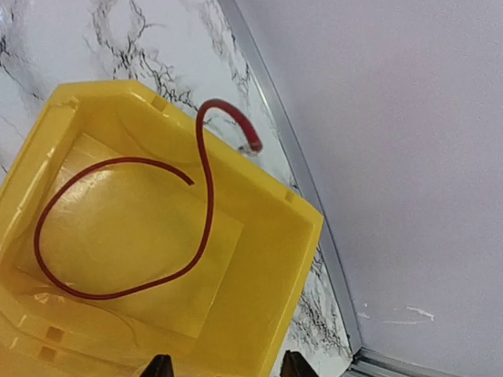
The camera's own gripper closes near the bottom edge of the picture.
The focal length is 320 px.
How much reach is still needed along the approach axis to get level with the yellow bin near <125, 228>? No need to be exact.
Close to 12cm.
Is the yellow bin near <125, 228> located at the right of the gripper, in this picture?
No
